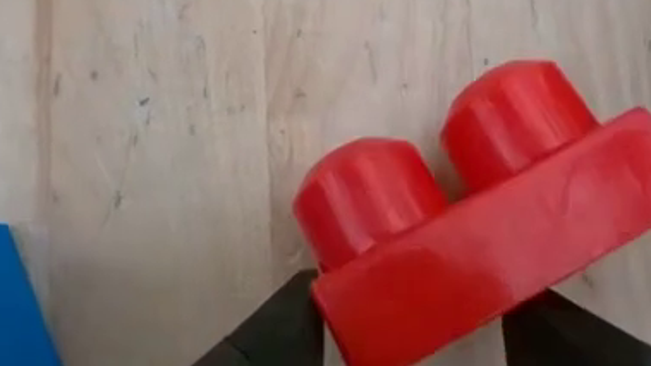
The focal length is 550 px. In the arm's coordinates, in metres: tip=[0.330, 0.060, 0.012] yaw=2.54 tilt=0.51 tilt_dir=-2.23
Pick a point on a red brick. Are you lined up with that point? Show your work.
Red brick: at (505, 239)
Spot straight below the gripper: (422, 294)
Error right in the picture ≈ 0.009 m
Error up in the picture ≈ 0.008 m
Picture right, in the arm's axes = (cos(yaw), sin(yaw)) = (cos(2.54), sin(2.54)) = (-0.824, 0.566)
Picture up, in the arm's axes = (-sin(yaw), cos(yaw)) = (-0.566, -0.824)
Move = error right × picture right + error up × picture up = 0.009 × (-0.824, 0.566) + 0.008 × (-0.566, -0.824) = (-0.012, -0.001) m
Goal = tip + move = (0.330, 0.060) + (-0.012, -0.001) = (0.318, 0.059) m
Length of the move = √((-0.012)² + (-0.001)²) = 0.012 m
Lined up (within 0.02 m)? 0.012 < 0.02, so yes
